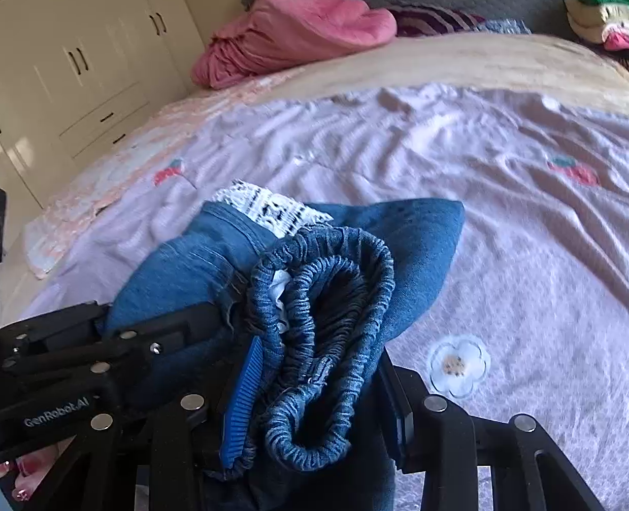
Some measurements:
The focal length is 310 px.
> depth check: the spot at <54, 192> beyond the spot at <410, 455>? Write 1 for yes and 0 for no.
1
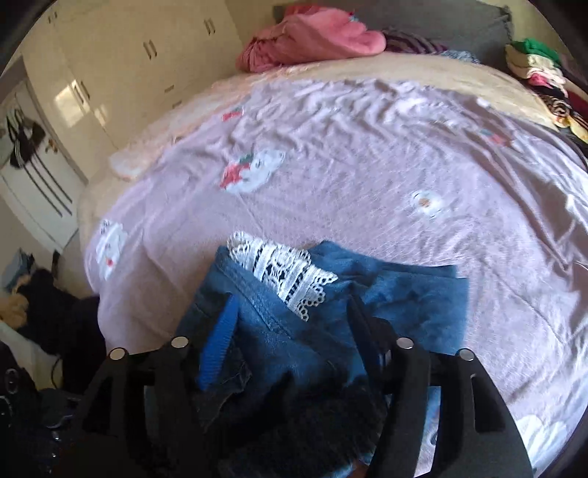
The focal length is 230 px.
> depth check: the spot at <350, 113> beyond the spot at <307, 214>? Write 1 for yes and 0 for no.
1
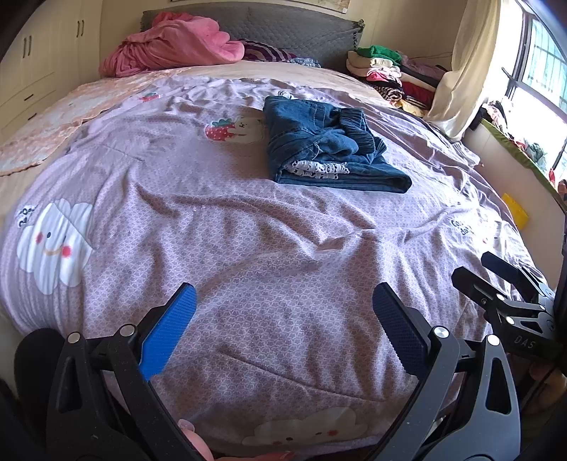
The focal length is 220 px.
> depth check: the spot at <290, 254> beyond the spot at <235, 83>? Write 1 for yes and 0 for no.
0
